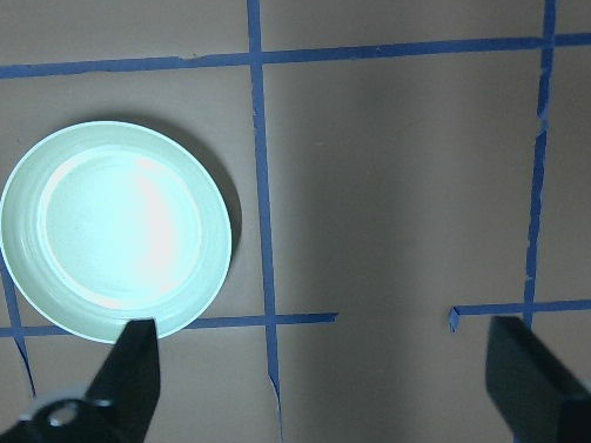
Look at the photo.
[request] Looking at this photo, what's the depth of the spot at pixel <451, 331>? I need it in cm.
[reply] 52.3 centimeters
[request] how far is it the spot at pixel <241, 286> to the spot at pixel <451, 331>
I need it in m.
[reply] 0.202 meters
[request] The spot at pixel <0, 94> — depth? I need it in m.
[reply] 0.448 meters
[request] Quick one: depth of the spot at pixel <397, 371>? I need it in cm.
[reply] 53.5 centimeters
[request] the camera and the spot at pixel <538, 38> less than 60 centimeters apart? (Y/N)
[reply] Y
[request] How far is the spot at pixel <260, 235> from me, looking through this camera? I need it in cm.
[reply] 49.1 centimeters
